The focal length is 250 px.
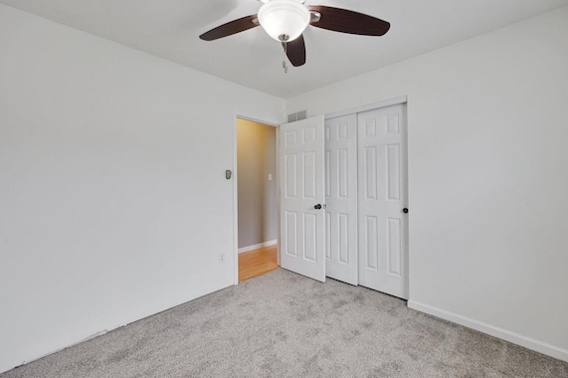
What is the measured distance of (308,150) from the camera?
3.17m

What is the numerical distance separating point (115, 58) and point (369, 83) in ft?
7.91

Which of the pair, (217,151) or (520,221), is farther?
(217,151)

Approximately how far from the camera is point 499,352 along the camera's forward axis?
1.82 meters

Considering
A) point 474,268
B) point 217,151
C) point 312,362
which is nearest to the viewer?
point 312,362

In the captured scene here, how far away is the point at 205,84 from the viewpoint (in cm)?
276

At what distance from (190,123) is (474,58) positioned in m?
2.64

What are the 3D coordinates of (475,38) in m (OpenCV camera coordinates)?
(1.57, -1.23, 2.02)

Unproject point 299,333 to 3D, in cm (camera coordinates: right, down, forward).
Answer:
(13, 116, 207)

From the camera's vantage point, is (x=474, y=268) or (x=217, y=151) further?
(x=217, y=151)

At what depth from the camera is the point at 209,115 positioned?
2.79 metres

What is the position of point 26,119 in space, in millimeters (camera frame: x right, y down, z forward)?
(-1787, -483, 1789)

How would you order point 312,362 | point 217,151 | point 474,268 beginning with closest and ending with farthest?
point 312,362 → point 474,268 → point 217,151

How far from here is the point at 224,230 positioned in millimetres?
2955

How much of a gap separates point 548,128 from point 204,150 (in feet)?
9.55

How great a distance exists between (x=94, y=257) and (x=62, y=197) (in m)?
0.52

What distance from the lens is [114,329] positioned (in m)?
2.18

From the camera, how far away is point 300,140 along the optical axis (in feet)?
10.7

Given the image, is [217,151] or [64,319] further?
[217,151]

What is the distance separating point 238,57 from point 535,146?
2502mm

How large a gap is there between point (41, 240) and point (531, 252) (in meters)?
3.55

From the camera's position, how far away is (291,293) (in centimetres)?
276

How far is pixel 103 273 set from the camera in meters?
2.13
